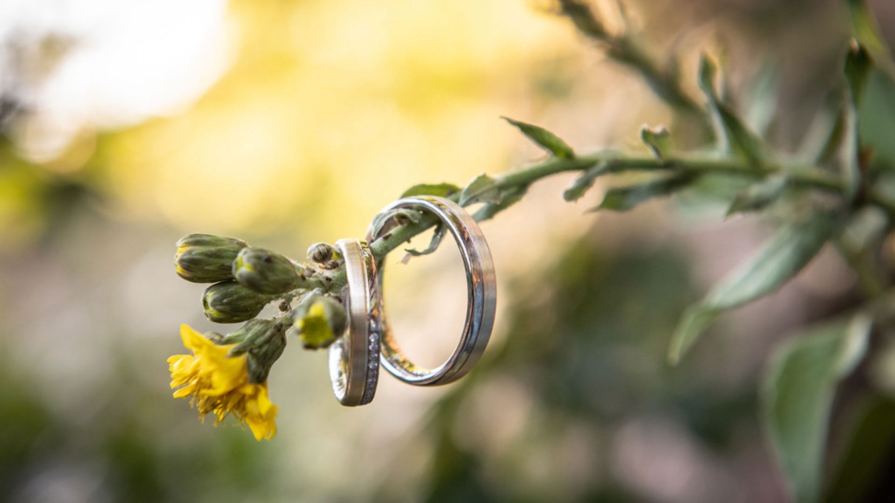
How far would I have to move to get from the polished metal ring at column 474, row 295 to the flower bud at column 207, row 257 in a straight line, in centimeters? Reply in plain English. Estimated: 3.3 cm.
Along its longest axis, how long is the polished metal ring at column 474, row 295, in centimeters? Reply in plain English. 1.9 cm end to end.
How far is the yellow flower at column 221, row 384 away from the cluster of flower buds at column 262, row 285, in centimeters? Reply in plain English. Close to 1.3 cm.
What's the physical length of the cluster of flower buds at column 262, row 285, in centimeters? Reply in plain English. It measures roughly 2.0 cm.
